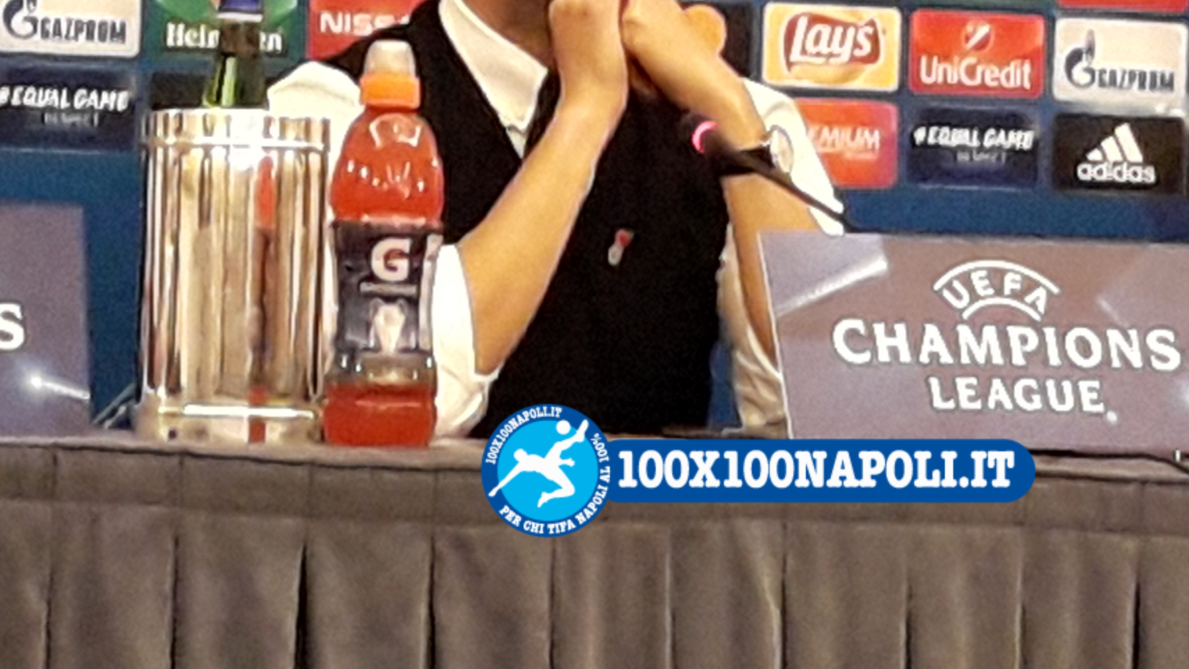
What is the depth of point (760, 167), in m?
2.74
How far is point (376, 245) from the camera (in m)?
2.50
